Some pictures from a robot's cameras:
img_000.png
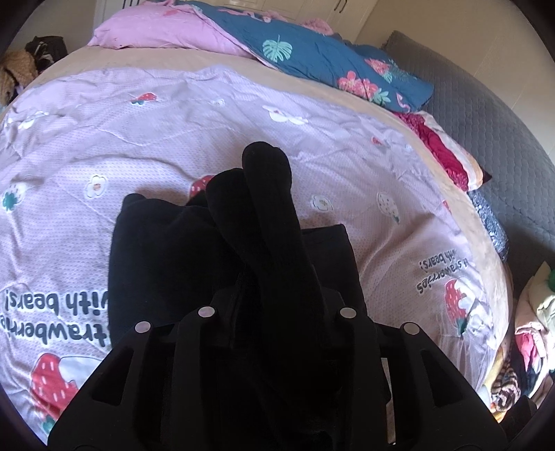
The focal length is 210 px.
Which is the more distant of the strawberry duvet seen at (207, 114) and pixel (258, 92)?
Pixel (258, 92).
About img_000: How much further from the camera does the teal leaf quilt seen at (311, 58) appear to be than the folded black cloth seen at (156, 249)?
Around 48.1 centimetres.
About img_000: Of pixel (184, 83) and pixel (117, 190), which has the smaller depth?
Pixel (117, 190).
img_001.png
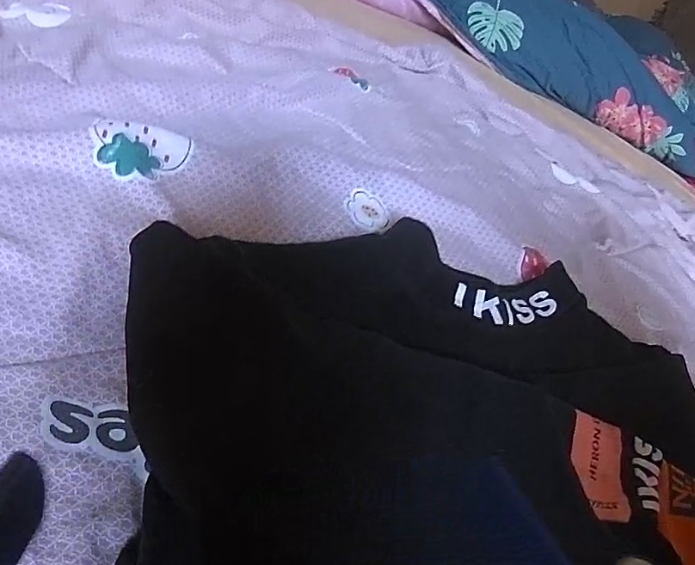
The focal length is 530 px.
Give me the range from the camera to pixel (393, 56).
Around 62.0 centimetres.
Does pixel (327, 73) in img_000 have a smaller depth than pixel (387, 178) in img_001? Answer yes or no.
No.
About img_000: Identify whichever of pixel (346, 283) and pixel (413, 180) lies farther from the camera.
Pixel (413, 180).
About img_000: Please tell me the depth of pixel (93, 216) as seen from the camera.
Around 16.8 centimetres.
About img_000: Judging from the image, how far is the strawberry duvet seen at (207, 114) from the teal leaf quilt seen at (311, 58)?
Around 57.9 centimetres.
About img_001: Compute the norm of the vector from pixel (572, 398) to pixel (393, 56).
Around 48.3 centimetres.
